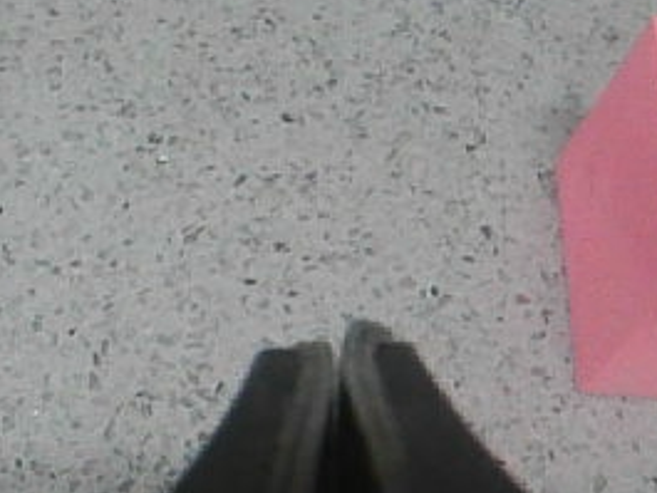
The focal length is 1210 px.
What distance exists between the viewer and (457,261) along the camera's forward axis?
10.85 inches

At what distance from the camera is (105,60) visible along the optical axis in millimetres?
283

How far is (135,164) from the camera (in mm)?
272

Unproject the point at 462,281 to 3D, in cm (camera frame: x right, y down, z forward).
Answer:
(3.0, 0.8, 27.3)

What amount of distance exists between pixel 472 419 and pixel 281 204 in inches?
2.48

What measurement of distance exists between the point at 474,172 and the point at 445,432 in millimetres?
192

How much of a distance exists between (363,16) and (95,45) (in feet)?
0.221

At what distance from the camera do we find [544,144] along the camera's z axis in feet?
0.968

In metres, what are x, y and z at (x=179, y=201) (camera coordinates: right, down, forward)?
(-0.033, -0.010, 0.270)

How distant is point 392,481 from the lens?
3.57 inches

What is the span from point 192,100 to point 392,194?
0.170 ft

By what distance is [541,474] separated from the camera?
256 mm

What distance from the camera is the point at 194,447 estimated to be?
245 mm

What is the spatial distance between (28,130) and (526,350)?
0.396 feet

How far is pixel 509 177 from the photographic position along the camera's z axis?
0.947 feet

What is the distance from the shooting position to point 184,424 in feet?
0.810

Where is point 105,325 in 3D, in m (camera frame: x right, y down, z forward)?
(-0.046, 0.016, 0.253)

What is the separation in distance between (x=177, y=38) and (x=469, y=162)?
76 mm
